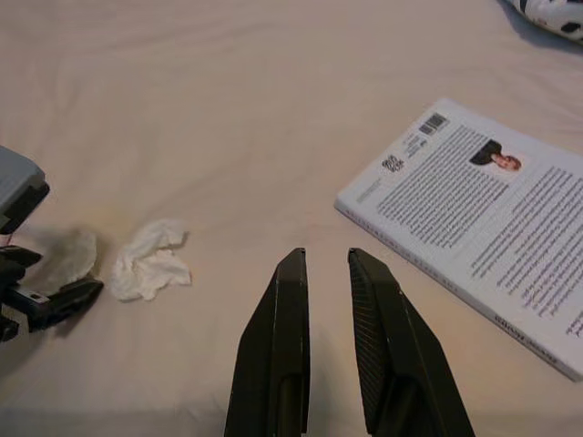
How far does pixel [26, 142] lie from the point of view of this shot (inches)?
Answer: ~16.5 inches.
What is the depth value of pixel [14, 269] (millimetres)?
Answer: ~236 millimetres.
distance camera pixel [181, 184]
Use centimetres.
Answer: ~34.7 centimetres.
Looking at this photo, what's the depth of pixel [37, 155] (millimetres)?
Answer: ~404 millimetres.
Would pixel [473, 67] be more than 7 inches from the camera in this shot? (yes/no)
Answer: Yes.
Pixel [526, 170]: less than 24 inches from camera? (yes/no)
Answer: Yes.
